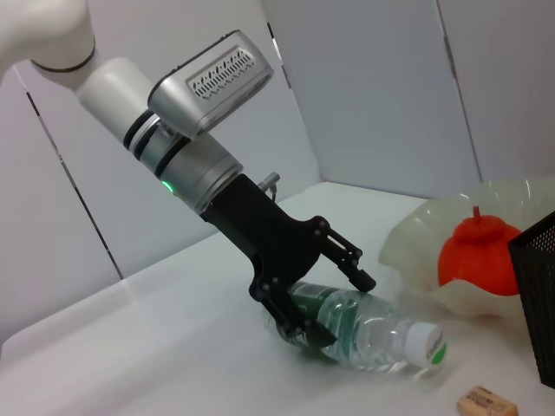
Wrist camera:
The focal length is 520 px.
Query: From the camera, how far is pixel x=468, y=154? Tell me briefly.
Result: The depth of pixel x=468, y=154 is 63.3 cm.
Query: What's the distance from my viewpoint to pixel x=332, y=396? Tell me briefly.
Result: The distance from the camera to pixel x=332, y=396 is 42.4 cm.
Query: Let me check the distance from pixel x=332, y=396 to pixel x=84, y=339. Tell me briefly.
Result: The real-world distance between pixel x=332, y=396 and pixel x=84, y=339 is approximately 41.1 cm.
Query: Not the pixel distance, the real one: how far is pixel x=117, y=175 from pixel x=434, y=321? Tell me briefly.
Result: Taking depth into account, pixel x=117, y=175 and pixel x=434, y=321 are 58.8 cm apart.
